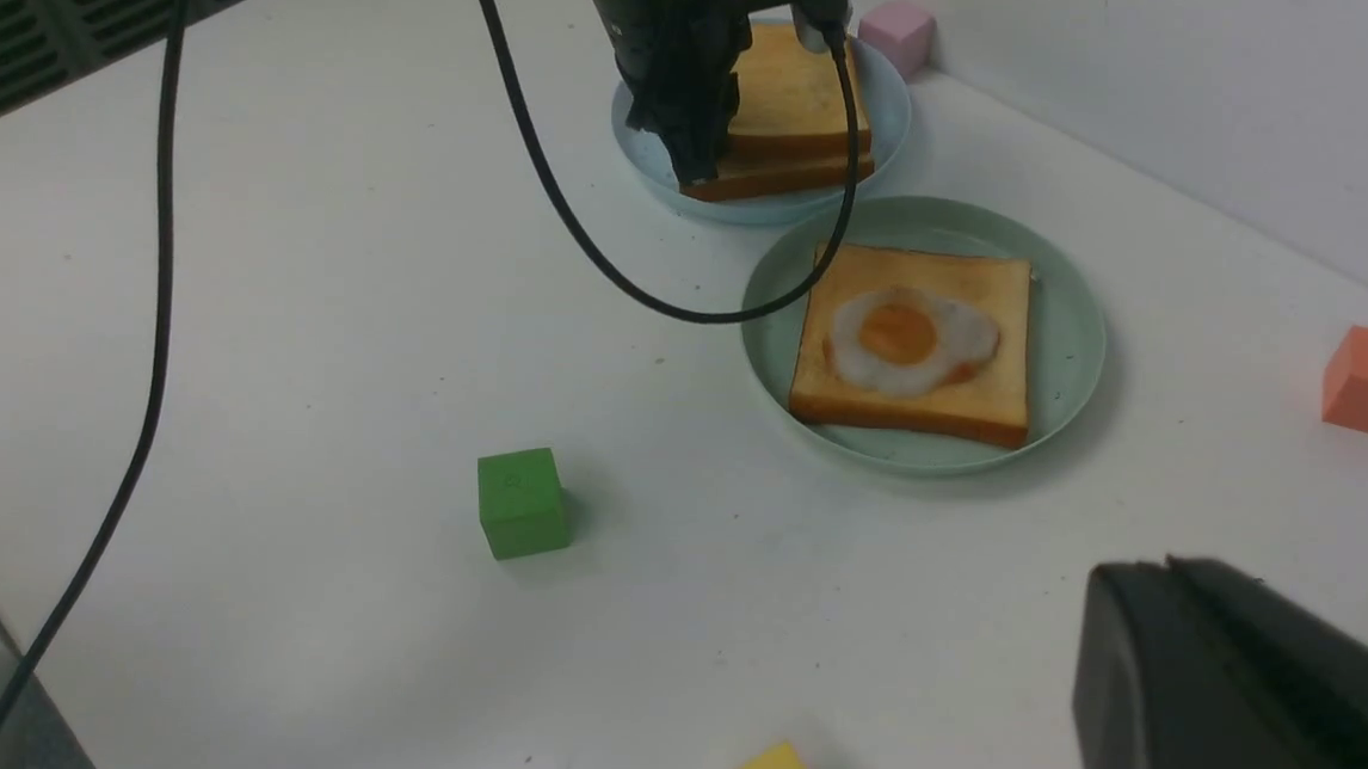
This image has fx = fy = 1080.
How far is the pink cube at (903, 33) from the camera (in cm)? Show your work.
Actual size: about 4.6 cm
Edges: (875, 8), (927, 55)
Size in the image = sqrt((927 - 875)^2 + (55 - 8)^2) = 70 px
Distance from the camera = focal length * actual size / size in the image = 1080 * 4.6 / 70 = 71.0 cm
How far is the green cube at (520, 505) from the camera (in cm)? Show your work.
Actual size: about 4.7 cm
Edges: (511, 454), (530, 553)
Size in the image = sqrt((530 - 511)^2 + (553 - 454)^2) = 101 px
Distance from the camera = focal length * actual size / size in the image = 1080 * 4.7 / 101 = 50.3 cm
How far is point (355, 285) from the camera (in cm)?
61.9
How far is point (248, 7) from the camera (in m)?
0.80
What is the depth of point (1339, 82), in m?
0.54
